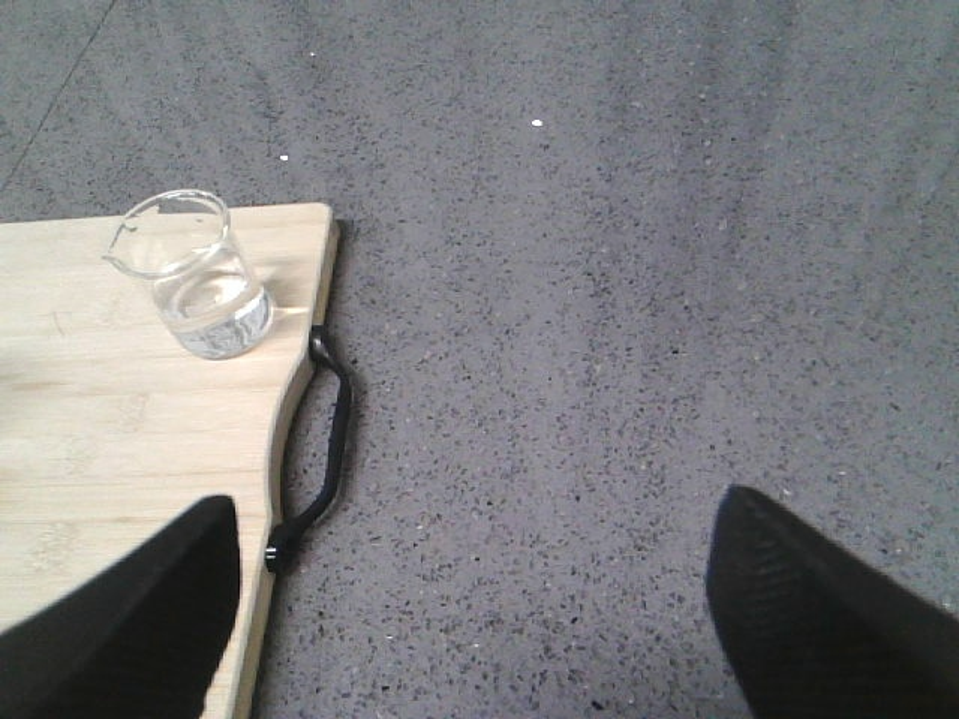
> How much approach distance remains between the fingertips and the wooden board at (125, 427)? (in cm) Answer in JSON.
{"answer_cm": 18.6}
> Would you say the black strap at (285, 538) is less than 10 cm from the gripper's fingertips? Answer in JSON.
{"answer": false}
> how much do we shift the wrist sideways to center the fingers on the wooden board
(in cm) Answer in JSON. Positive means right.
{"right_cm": -15.1}
